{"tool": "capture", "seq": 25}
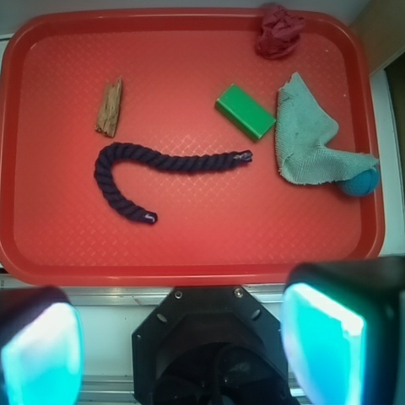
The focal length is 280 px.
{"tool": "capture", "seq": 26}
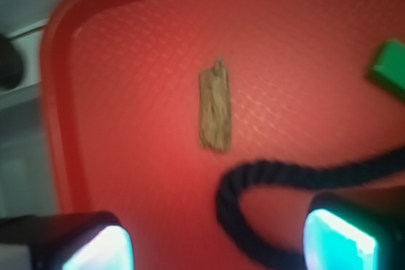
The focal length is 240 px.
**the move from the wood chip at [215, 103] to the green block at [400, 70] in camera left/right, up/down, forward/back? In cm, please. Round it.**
right 13 cm, then up 2 cm, then back 0 cm

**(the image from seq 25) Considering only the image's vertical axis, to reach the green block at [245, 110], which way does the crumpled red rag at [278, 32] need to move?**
down

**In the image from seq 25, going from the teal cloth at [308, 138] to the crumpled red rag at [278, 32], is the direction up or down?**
up

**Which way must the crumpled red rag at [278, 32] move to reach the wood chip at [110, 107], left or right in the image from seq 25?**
left

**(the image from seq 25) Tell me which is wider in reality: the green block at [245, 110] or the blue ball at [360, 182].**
the green block

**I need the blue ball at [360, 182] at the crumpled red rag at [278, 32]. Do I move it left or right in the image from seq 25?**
left

